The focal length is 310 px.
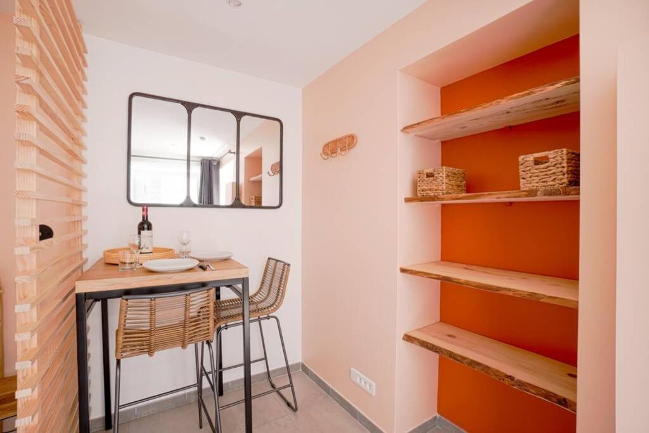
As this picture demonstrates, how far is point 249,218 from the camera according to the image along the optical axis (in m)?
2.54

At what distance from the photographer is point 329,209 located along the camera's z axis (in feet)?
7.93

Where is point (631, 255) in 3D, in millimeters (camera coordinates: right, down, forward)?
(813, 104, 811)

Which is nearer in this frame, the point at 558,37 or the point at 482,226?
the point at 558,37

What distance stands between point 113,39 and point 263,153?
1.23 meters

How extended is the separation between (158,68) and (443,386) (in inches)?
116

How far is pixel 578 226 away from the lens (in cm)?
139

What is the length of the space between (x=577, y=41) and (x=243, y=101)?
84.7 inches

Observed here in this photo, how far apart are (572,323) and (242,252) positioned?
2.13m

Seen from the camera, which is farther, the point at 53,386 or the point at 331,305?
the point at 331,305

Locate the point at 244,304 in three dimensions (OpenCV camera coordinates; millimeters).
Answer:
(-448, 493, 1711)

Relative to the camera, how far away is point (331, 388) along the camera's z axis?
234cm

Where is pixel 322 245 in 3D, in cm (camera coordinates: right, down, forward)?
(-1, 24, 250)

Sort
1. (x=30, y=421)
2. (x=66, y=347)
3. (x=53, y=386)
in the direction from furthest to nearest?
1. (x=66, y=347)
2. (x=53, y=386)
3. (x=30, y=421)

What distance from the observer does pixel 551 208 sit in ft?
4.89

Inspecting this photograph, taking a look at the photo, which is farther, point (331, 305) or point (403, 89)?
point (331, 305)

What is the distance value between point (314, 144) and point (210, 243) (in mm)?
1164

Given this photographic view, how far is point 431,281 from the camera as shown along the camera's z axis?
198 cm

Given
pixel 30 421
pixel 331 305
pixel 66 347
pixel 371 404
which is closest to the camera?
pixel 30 421

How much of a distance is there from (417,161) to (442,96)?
0.51m

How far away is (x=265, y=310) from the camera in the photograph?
2.10m

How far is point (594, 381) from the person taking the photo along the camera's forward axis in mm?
1034

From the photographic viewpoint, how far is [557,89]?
1.16 m
